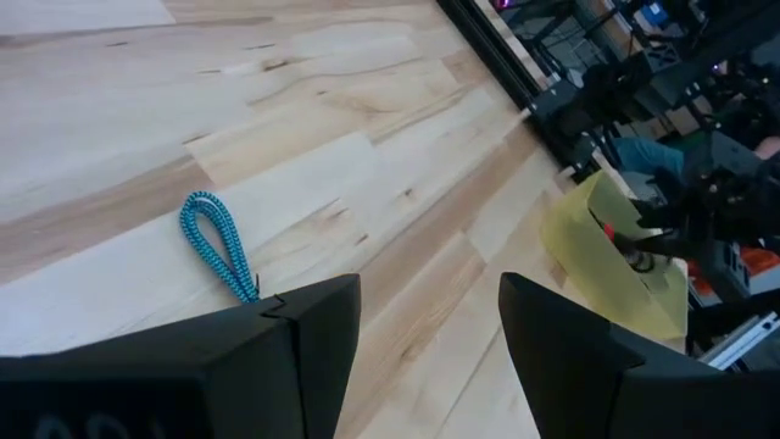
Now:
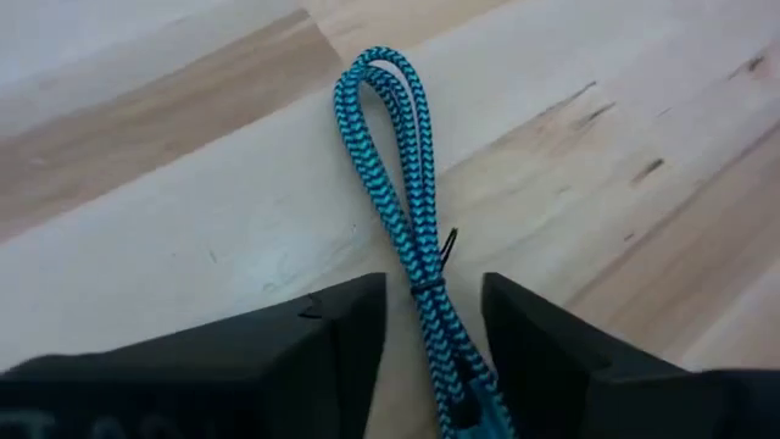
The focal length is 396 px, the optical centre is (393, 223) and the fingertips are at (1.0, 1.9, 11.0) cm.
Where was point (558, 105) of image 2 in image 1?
[322, 208]
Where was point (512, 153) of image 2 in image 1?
[300, 231]
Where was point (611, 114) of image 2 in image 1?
[346, 213]
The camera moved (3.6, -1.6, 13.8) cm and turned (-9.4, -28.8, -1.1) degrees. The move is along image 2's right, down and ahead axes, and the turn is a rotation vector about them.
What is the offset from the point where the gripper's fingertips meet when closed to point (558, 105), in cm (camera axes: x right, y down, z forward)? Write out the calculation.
Match in image 1: (322, 208)
Lens distortion: small, but the point shifts too little to triangulate reliably
Depth ≈ 13.5 cm
Right of the camera = (x - centre x) * depth / focal length = (558 - 393) * 13.5 / 396 = 5.6 cm
Down from the camera = (y - centre y) * depth / focal length = (105 - 223) * 13.5 / 396 = -4.0 cm
From the fingertips = (right, down, depth) - fingertips = (5.6, -4.0, 13.5) - (1.0, 1.9, 11.0) = (4.6, -5.9, 2.5) cm
Between the fingers? no
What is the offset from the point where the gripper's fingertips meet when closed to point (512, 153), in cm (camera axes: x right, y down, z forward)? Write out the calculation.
Match in image 1: (300, 231)
Lens distortion: small, but the point shifts too little to triangulate reliably
Depth ≈ 12.7 cm
Right of the camera = (x - centre x) * depth / focal length = (512 - 393) * 12.7 / 396 = 3.8 cm
Down from the camera = (y - centre y) * depth / focal length = (153 - 223) * 12.7 / 396 = -2.2 cm
From the fingertips = (right, down, depth) - fingertips = (3.8, -2.2, 12.7) - (1.0, 1.9, 11.0) = (2.8, -4.1, 1.7) cm
Between the fingers? no
